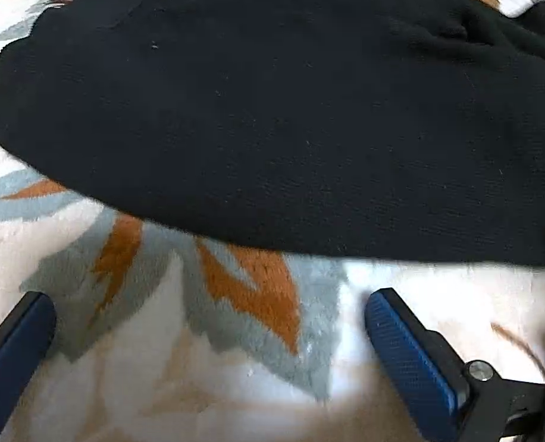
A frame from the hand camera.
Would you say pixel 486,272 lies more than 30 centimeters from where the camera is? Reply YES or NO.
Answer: NO
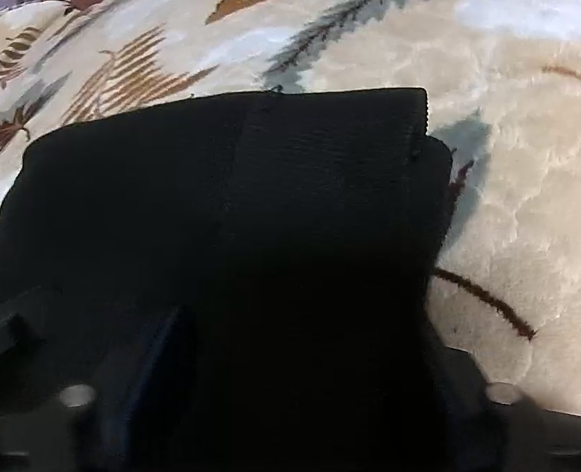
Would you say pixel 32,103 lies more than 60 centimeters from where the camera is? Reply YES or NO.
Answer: NO
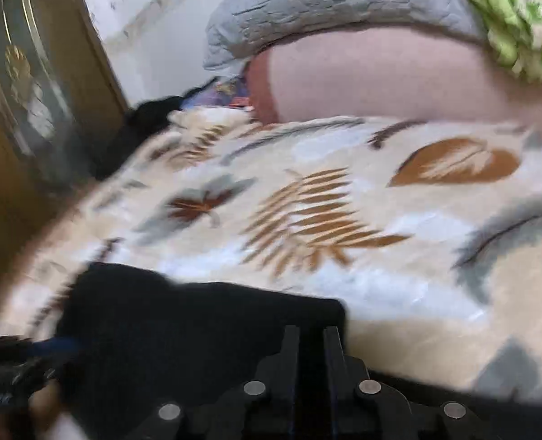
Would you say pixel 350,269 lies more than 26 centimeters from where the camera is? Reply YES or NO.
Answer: NO
